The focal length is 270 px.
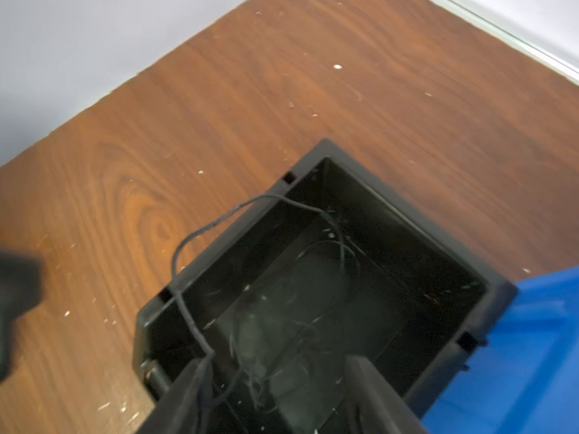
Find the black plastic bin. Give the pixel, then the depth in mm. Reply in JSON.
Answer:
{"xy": [418, 219], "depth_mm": 148}

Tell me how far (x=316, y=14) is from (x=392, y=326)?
34.5 cm

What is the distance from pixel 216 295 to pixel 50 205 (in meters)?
0.217

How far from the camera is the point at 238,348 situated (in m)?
0.192

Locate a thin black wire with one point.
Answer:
(188, 238)

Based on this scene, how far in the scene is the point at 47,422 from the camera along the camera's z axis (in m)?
0.177

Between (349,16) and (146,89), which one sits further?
(349,16)

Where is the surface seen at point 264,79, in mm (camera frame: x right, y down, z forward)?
(-30, -145, 304)

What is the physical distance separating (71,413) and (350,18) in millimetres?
458

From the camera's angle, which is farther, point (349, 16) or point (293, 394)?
point (349, 16)

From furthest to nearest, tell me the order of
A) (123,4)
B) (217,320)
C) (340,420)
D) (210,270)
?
(123,4) → (217,320) → (340,420) → (210,270)

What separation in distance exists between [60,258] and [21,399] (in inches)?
4.09

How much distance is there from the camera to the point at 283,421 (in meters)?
0.173

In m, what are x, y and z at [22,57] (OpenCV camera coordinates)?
(-0.277, -0.154, 0.254)

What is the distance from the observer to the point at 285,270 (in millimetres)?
214

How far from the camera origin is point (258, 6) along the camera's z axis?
0.355 meters

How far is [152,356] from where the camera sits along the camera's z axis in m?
0.149

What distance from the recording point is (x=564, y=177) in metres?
0.248

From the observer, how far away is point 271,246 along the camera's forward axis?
0.630 feet
